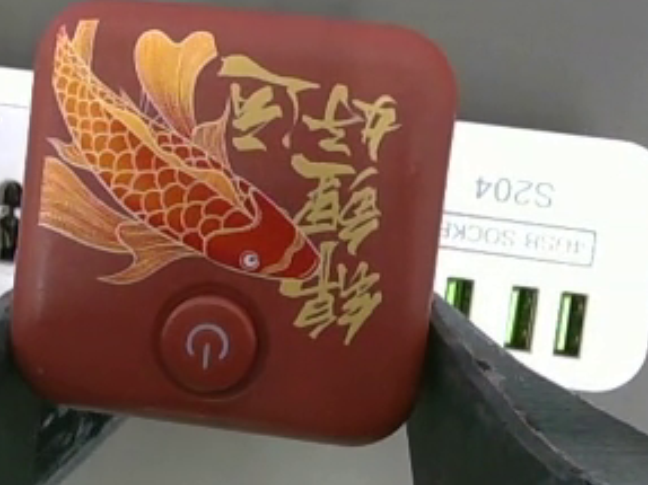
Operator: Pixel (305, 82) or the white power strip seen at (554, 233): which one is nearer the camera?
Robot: pixel (305, 82)
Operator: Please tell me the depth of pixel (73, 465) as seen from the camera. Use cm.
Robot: 17.9 centimetres
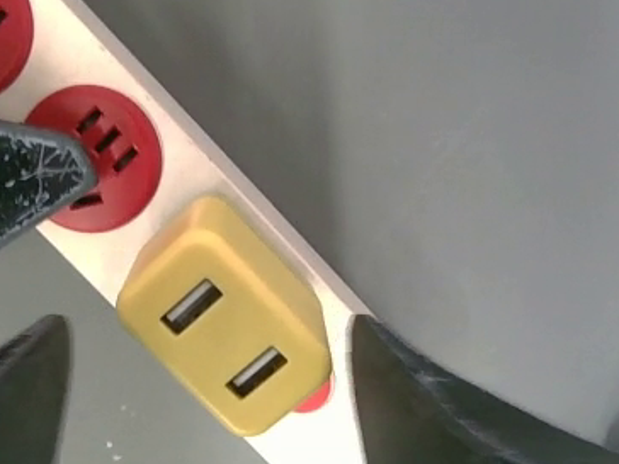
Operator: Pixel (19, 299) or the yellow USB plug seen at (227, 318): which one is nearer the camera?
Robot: the yellow USB plug seen at (227, 318)
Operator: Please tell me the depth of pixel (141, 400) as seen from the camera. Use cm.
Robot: 21.4 centimetres
